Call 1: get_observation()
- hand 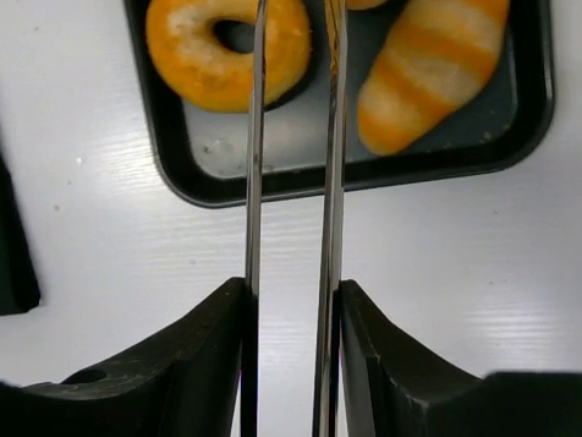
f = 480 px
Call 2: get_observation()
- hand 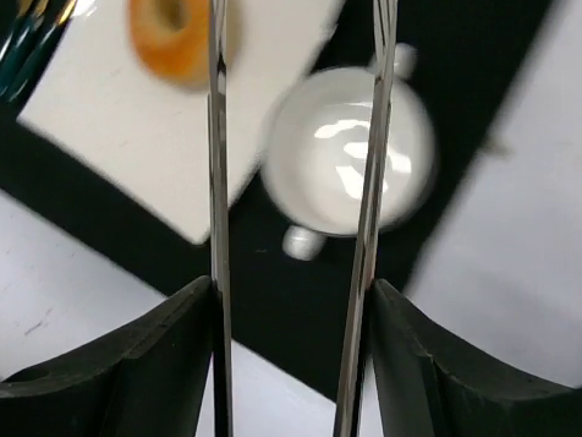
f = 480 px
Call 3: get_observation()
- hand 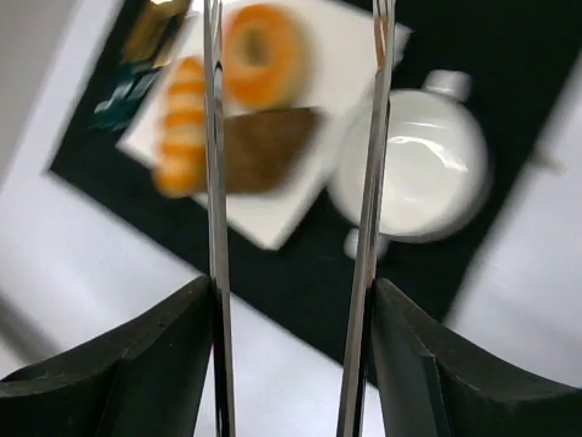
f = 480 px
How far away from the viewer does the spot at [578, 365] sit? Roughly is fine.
322 mm
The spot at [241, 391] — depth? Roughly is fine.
434 mm
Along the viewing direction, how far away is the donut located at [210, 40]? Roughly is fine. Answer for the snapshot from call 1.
285 mm
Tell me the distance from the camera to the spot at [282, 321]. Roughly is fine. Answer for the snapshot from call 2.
357 mm
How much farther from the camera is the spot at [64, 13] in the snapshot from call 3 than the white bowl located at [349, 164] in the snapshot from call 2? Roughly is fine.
241 mm
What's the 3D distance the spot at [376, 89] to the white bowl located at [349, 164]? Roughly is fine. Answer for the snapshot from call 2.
56 mm
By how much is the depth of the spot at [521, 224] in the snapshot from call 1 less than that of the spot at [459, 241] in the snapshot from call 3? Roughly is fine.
58 mm
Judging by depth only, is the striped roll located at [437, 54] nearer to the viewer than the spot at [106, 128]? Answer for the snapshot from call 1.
yes
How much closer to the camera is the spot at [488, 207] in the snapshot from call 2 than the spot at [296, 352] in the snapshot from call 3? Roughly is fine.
93 mm
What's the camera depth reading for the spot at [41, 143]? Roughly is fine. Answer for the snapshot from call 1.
354 mm
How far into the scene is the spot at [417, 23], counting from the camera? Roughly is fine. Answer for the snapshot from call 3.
386 mm
